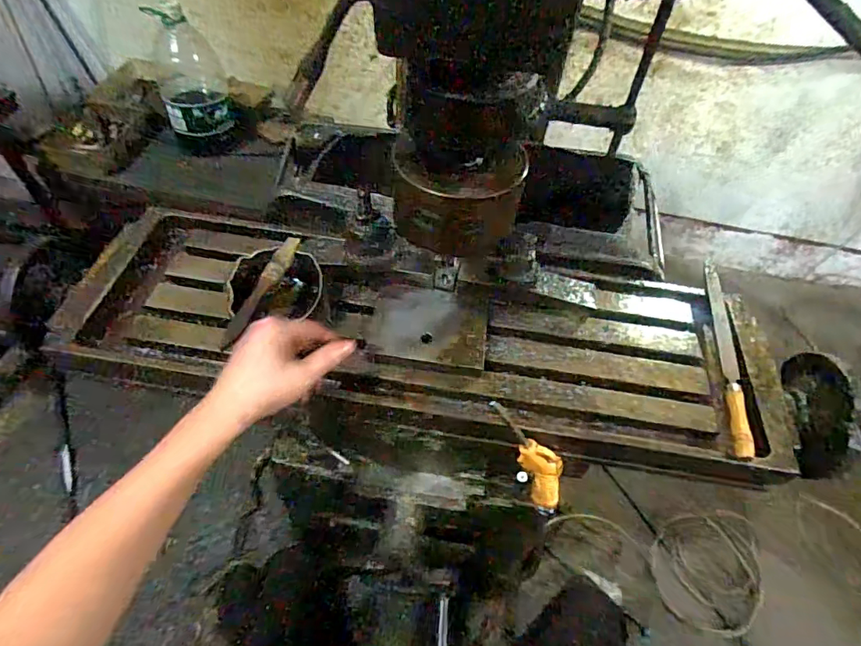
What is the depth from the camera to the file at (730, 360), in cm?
56.9
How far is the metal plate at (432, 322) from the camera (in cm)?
55.0
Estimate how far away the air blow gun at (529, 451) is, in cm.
53.6
